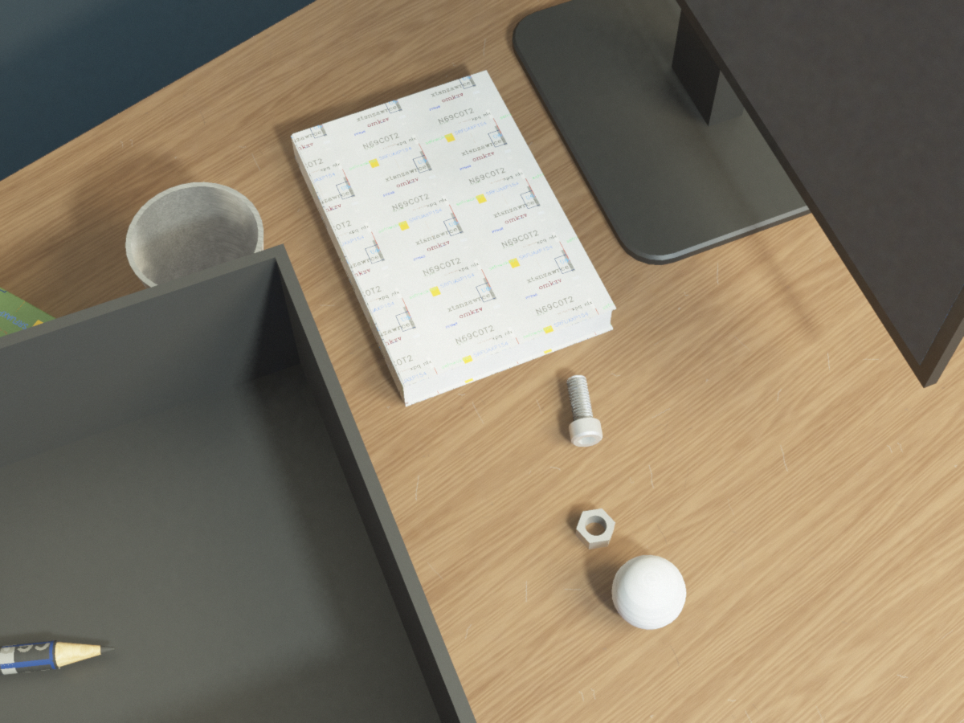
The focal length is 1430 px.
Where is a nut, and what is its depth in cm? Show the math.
Pixel: (599, 519)
Endpoints: (588, 548), (602, 508)
Span in the image = sqrt((602 - 588)^2 + (548 - 508)^2) = 42 px
True span ≈ 2.5 cm
Distance = focal length * true span / span in the image = 1430 * 2.5 / 42 = 85.1 cm
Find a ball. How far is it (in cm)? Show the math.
Pixel: (648, 592)
Endpoints: (632, 559), (664, 624)
Span in the image = sqrt((664 - 632)^2 + (624 - 559)^2) = 72 px
True span ≈ 3.8 cm
Distance = focal length * true span / span in the image = 1430 * 3.8 / 72 = 75.5 cm
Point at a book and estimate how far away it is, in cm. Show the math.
Pixel: (451, 236)
Endpoints: (349, 277), (550, 188)
Span in the image = sqrt((550 - 349)^2 + (277 - 188)^2) = 220 px
True span ≈ 13.9 cm
Distance = focal length * true span / span in the image = 1430 * 13.9 / 220 = 90.3 cm
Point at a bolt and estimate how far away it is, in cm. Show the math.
Pixel: (582, 414)
Endpoints: (575, 375), (588, 445)
Span in the image = sqrt((588 - 575)^2 + (445 - 375)^2) = 71 px
True span ≈ 4.2 cm
Distance = focal length * true span / span in the image = 1430 * 4.2 / 71 = 84.6 cm
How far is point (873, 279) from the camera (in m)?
0.773
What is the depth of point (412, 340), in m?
0.846
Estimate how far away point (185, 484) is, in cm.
82.6
